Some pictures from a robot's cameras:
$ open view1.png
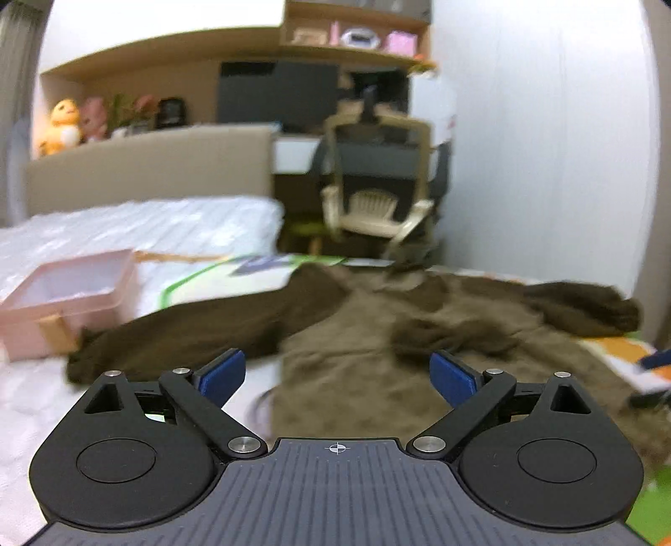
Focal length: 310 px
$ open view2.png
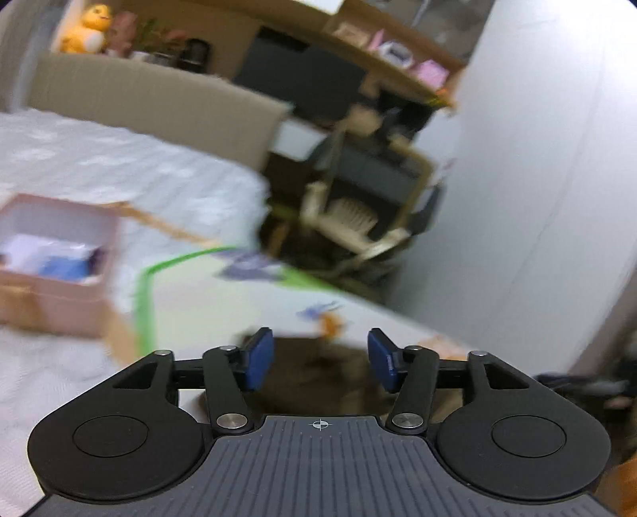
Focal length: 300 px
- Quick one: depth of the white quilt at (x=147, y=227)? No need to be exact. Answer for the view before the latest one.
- 3 feet
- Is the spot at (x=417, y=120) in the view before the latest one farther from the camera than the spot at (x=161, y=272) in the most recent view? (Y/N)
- Y
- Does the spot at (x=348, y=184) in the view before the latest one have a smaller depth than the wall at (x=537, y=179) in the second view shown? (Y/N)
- N
